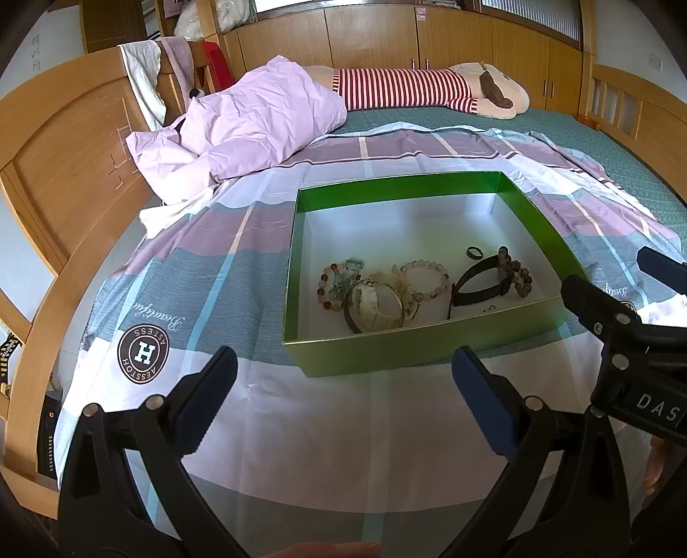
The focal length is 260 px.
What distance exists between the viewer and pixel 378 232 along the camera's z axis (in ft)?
1.128

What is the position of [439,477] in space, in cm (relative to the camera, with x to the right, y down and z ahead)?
(7.5, 16.0, 15.0)

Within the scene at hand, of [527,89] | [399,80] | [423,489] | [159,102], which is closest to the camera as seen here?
[423,489]

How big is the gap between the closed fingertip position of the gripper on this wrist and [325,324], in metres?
0.134

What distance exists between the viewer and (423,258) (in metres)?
0.304

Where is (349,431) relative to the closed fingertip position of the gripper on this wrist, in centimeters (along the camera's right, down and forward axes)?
(0.5, 9.5, 5.8)

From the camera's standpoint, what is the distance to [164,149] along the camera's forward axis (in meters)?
0.427

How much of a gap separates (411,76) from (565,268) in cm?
91.4

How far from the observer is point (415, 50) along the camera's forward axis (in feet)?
2.673

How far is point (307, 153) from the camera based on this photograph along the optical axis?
57.1 centimetres

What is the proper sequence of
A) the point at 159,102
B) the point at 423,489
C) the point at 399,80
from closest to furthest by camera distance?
the point at 423,489 → the point at 159,102 → the point at 399,80

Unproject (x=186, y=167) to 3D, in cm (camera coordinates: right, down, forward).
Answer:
(-30.2, -20.4, 41.7)

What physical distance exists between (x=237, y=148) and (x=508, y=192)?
497mm

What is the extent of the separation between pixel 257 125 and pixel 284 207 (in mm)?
251

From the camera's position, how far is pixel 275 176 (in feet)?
1.646

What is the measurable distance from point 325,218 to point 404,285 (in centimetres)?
13.7

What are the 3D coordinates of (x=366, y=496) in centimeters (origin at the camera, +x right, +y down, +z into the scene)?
(1.7, 17.3, 14.8)

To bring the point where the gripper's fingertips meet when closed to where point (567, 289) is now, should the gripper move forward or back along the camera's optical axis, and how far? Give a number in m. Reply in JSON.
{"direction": "back", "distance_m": 0.031}

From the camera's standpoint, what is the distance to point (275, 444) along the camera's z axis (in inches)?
7.27

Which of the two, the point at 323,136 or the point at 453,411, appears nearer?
the point at 453,411

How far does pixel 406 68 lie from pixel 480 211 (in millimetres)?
985

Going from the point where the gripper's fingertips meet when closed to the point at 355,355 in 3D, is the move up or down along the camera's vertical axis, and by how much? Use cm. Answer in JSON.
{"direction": "down", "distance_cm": 2.7}

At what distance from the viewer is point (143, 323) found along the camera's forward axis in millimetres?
270

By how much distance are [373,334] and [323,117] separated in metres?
0.607

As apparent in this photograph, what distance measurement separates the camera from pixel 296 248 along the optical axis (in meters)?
0.255

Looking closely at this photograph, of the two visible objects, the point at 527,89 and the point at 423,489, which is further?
the point at 527,89
